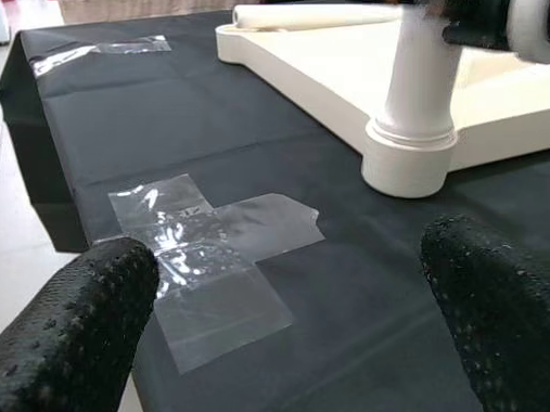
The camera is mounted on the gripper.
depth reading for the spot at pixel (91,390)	7 cm
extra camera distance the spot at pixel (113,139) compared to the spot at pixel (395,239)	11 cm
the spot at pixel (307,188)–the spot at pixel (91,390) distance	24 cm
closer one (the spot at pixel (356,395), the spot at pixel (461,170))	the spot at pixel (356,395)
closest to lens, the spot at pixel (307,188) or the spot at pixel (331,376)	the spot at pixel (331,376)
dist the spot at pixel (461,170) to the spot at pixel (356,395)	21 cm
